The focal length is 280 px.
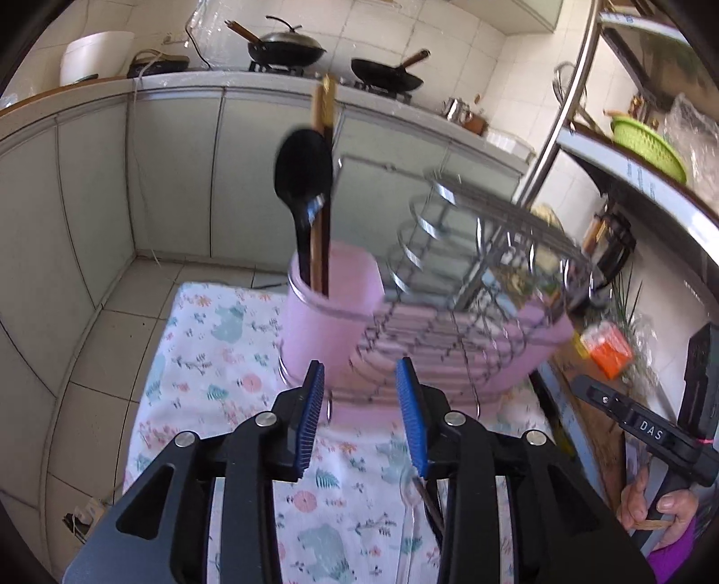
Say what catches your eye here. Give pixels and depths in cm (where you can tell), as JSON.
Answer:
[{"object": "pink holder cup", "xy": [328, 314], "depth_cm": 15.8}, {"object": "floral cloth", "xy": [216, 359], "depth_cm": 26.5}, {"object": "wire dish rack", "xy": [472, 287]}, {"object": "black spoon", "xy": [302, 179], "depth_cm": 14.1}]

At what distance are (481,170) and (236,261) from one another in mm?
1031

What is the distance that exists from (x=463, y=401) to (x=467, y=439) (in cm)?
24.4

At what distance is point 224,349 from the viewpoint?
277mm

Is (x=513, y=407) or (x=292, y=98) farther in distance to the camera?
(x=292, y=98)

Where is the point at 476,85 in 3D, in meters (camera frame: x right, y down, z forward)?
(0.633, -1.149, 1.096)

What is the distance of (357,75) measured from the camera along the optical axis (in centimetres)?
85.4

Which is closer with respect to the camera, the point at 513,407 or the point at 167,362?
the point at 167,362

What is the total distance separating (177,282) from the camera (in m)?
0.92

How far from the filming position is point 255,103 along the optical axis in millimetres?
650

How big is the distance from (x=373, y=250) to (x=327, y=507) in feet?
3.25

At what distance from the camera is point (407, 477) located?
23.1 cm

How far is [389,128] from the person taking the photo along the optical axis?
782 millimetres

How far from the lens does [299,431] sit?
7.2 centimetres

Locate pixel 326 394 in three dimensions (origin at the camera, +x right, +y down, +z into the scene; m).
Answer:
(-0.032, 0.091, 0.242)

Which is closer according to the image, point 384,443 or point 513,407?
point 384,443

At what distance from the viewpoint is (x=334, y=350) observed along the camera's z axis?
18.9cm

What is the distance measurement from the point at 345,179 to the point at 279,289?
49.8 cm
